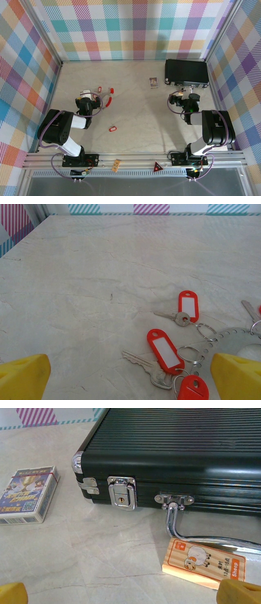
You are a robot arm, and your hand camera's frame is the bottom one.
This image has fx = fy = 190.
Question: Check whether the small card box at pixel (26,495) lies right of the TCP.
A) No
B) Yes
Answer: A

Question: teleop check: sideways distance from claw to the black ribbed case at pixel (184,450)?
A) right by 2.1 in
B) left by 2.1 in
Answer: A

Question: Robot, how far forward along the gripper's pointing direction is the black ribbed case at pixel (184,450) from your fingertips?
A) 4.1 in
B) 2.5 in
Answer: A

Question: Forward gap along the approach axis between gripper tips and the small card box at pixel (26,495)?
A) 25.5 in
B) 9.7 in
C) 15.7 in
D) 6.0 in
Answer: D

